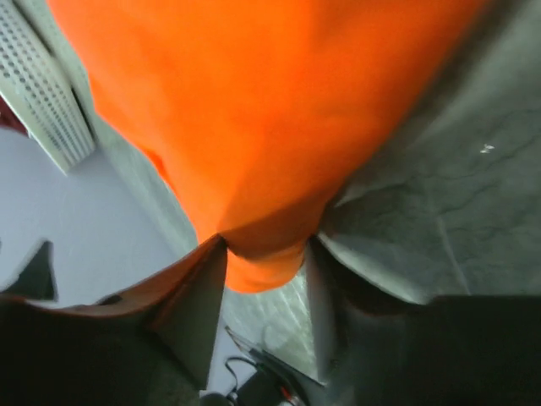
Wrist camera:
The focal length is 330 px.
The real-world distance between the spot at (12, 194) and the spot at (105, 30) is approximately 77.2 centimeters.
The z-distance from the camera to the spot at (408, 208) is 10.2 centimeters.
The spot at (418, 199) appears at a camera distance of 9.7 centimeters.
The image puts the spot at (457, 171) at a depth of 8.2 centimeters.
